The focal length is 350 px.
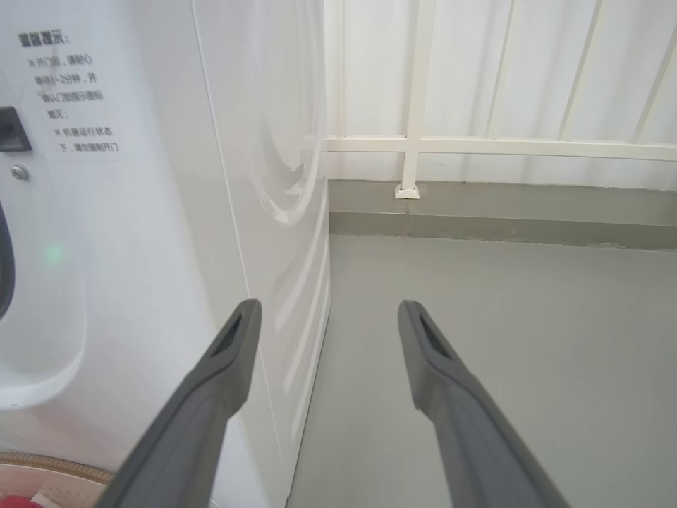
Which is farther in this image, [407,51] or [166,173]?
[407,51]

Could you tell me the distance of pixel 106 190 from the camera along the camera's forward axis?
0.158m

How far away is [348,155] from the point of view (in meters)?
1.253

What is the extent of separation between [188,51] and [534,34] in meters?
1.188

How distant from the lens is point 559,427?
21.29 inches

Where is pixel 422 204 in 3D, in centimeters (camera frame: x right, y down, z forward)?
(26.1, -15.4, 112.9)

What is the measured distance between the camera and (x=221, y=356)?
0.081 metres

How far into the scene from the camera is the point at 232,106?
211 mm

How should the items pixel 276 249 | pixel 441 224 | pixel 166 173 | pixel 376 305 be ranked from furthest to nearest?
pixel 441 224 > pixel 376 305 > pixel 276 249 > pixel 166 173

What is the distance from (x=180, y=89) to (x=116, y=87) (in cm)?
2.8

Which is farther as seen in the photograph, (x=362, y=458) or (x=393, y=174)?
(x=393, y=174)

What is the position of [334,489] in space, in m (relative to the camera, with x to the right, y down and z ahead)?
(-0.006, 0.325, 0.453)

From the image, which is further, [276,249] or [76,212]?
[276,249]

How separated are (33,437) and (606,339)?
3.107ft

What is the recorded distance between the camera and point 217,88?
0.189 m

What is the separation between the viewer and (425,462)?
1.608 ft

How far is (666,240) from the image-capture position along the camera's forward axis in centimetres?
99.6

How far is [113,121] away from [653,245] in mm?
1303

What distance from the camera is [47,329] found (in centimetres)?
25.1

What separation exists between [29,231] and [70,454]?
0.882 ft

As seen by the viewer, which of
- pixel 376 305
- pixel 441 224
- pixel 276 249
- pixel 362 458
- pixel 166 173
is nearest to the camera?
pixel 166 173

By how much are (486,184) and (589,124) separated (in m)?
0.330

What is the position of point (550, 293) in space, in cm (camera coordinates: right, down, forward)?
(50.6, 9.5, 85.4)
